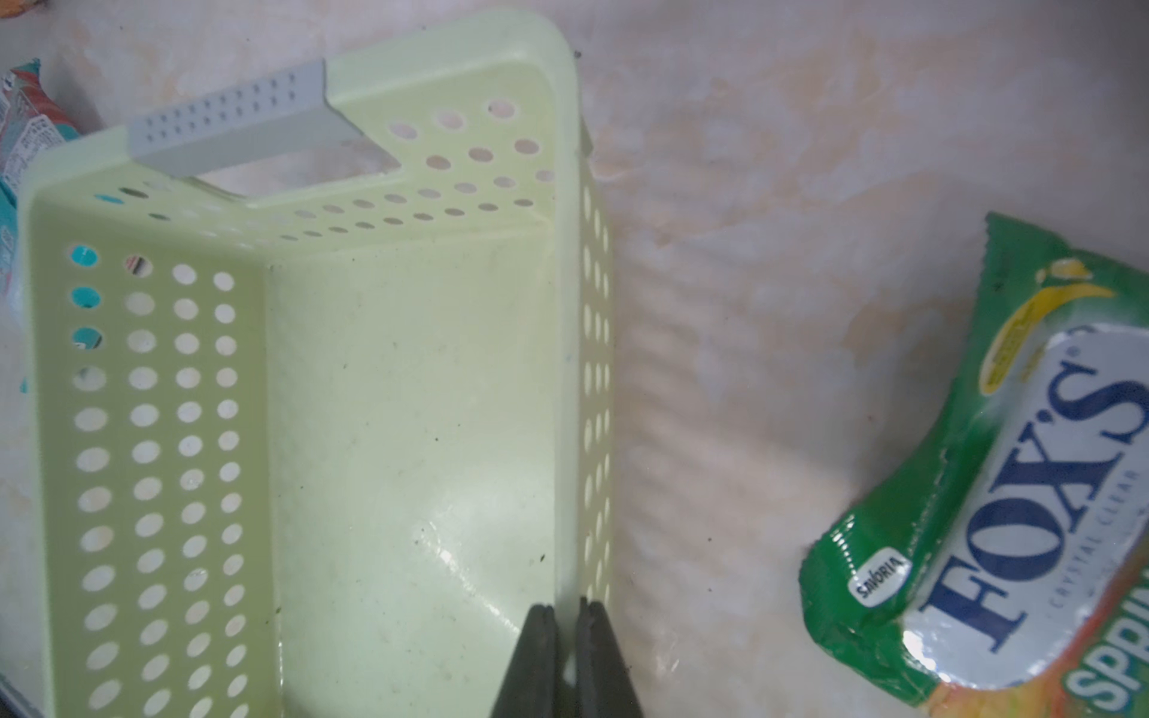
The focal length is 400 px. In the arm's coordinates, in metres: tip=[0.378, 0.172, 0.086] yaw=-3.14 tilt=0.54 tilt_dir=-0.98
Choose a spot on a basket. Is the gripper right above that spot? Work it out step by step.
Basket: pixel (148, 435)
Where the gripper would land: (626, 511)
Gap right in the picture ≈ -0.203 m
Gap up in the picture ≈ 0.025 m
Picture right, in the arm's axes = (cos(yaw), sin(yaw)) = (cos(-3.14), sin(-3.14)) = (-1.000, -0.002)
Picture up, in the arm's axes = (-sin(yaw), cos(yaw)) = (0.002, -1.000)
Move = gap right × picture right + gap up × picture up = -0.203 × (-1.000, -0.002) + 0.025 × (0.002, -1.000) = (0.203, -0.025) m
Goal = tip + move = (0.378, 0.172) + (0.203, -0.025) = (0.581, 0.147) m
Distance to move = √(0.203² + (-0.025)²) = 0.205 m
Lined up (within 0.02 m)? 0.205 ≥ 0.02, so no
